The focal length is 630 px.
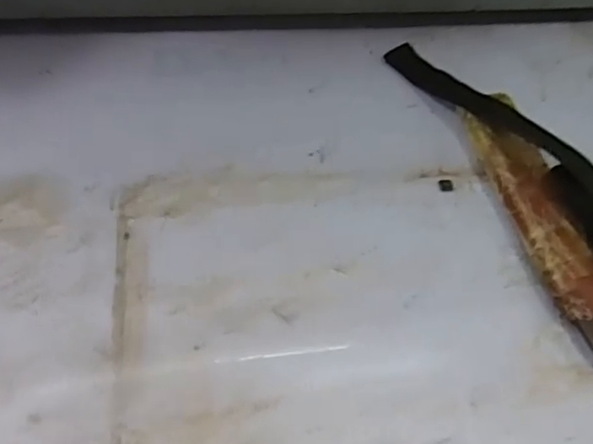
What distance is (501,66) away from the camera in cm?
44.7

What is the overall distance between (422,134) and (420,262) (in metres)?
0.096

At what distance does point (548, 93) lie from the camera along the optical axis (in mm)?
436

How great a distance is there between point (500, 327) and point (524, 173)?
0.098 metres

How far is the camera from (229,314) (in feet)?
1.106

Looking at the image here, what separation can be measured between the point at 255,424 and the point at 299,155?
166mm

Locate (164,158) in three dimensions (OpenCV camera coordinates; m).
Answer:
(-0.081, -0.039, 0.383)

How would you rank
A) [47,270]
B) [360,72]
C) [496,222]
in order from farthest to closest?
1. [360,72]
2. [496,222]
3. [47,270]

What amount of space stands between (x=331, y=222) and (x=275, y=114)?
8.8cm

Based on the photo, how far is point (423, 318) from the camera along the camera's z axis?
1.126 ft

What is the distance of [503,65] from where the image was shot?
17.61 inches

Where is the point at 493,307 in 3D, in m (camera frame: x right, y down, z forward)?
(0.108, 0.047, 0.351)

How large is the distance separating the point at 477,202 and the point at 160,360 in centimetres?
20.9

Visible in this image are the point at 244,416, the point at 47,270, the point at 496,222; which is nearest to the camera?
the point at 244,416

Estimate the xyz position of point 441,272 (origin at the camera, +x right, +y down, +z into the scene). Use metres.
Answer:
(0.082, 0.028, 0.357)

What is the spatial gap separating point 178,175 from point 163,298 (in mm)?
80

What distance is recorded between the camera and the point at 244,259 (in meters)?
0.352

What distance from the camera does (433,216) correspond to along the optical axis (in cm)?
37.9

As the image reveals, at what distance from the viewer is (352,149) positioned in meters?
0.400

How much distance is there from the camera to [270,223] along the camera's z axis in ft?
1.202

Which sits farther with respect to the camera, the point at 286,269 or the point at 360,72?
the point at 360,72

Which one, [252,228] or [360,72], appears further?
[360,72]

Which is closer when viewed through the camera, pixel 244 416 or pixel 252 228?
pixel 244 416
